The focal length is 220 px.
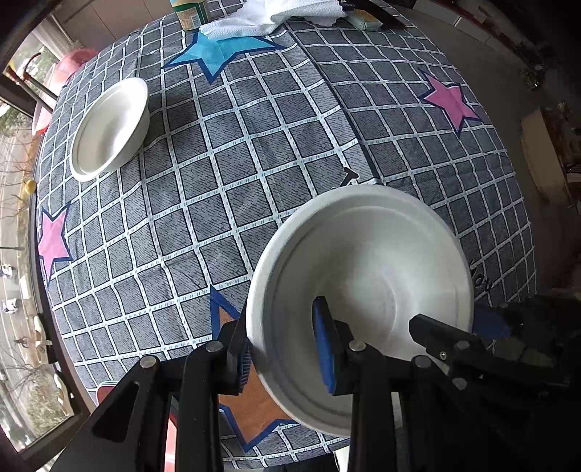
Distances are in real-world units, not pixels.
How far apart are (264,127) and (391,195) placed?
0.132m

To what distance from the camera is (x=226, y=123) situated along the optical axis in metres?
0.177

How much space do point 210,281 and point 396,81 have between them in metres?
0.294

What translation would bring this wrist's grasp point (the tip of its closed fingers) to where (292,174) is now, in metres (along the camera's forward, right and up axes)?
(0.046, 0.004, 0.092)

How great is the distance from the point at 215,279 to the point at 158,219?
7.3cm

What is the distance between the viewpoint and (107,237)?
168 millimetres

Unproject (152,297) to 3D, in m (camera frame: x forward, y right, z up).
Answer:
(0.168, -0.119, -0.046)

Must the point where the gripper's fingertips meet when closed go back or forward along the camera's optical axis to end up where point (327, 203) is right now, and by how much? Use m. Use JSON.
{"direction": "back", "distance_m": 0.028}

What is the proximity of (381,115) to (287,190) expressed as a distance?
0.426 ft

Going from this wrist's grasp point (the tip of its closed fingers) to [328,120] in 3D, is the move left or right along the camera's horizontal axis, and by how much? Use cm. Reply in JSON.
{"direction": "right", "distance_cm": 3.8}

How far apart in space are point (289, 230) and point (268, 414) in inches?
6.84

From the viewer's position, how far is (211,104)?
7.03 inches

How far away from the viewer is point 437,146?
0.607 ft

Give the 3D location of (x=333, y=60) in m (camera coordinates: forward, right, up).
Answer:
(0.187, 0.053, 0.212)

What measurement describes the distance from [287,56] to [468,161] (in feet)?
0.797

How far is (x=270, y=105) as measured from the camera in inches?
7.08

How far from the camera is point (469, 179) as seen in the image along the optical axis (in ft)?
0.606

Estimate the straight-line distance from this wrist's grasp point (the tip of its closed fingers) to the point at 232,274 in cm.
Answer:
6.0

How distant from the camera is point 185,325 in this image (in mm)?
166

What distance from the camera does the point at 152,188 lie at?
170mm

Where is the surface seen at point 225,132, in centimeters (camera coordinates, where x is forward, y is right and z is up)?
(17.7, -5.6, 10.1)

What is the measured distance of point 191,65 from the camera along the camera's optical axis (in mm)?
181
